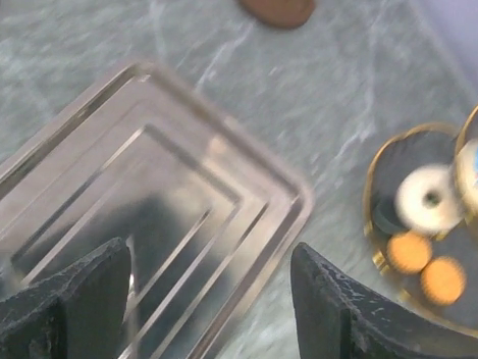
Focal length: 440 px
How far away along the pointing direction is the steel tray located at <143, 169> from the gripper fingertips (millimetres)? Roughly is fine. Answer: 219
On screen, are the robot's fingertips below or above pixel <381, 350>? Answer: above
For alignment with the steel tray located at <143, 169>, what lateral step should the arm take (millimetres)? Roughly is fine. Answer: left 80
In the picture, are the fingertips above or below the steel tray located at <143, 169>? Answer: below
